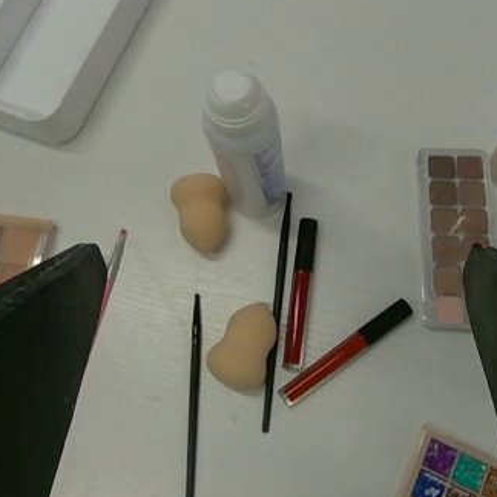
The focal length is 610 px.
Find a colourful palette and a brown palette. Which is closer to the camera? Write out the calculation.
Colourful palette: pixel (457, 496), depth ~ 35.7 cm
Brown palette: pixel (454, 175), depth ~ 44.0 cm
Depths: 35.7 < 44.0
Answer: colourful palette
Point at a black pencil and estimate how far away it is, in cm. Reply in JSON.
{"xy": [287, 213], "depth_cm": 43.7}
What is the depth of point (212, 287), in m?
0.421
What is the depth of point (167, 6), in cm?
51.5
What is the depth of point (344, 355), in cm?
39.0
